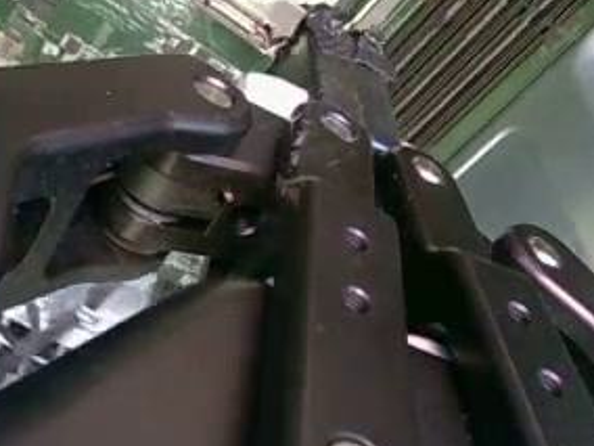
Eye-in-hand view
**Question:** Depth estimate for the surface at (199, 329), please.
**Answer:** 0.080 meters

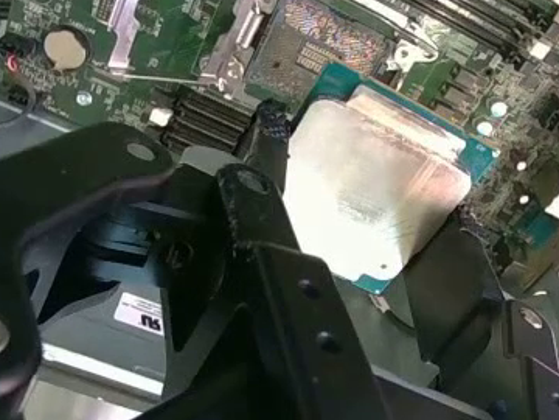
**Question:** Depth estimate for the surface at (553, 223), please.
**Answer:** 0.334 meters

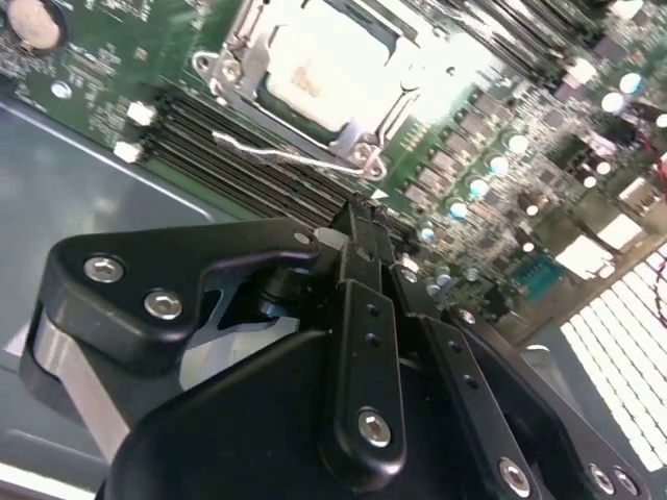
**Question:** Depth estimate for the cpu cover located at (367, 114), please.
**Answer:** 0.186 meters

